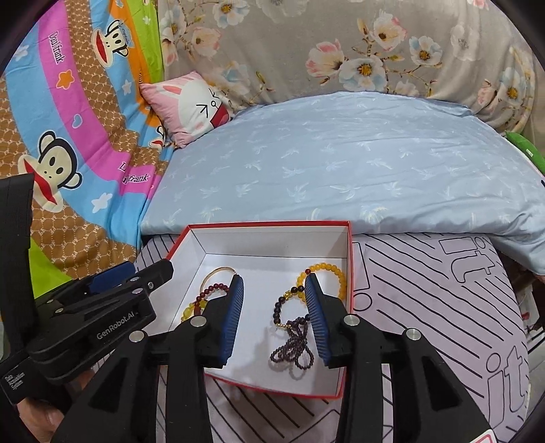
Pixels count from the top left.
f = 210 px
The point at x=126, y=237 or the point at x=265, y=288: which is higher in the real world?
point at x=126, y=237

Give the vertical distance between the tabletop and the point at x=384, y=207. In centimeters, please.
3.4

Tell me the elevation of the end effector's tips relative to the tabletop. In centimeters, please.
11.4

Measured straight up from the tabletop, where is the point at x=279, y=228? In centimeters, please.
5.3

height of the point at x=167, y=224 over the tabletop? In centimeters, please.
3.2

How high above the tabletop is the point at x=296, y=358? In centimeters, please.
0.0

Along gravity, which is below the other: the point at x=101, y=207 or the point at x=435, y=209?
point at x=435, y=209

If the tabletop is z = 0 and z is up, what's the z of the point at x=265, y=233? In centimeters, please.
4.6

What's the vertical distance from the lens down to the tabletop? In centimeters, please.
22.6

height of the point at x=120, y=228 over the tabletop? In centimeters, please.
4.8

